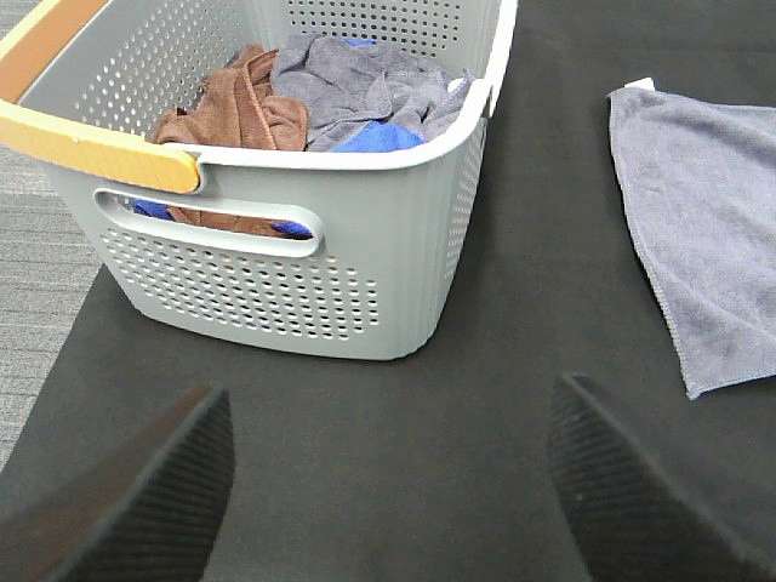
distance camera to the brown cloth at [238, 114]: 49.4 centimetres
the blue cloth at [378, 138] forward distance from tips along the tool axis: 37.9 centimetres
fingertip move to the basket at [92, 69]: left 18.9 centimetres, up 5.1 centimetres, forward 32.0 centimetres
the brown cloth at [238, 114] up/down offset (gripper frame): up 1.3 centimetres
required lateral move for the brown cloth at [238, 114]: left
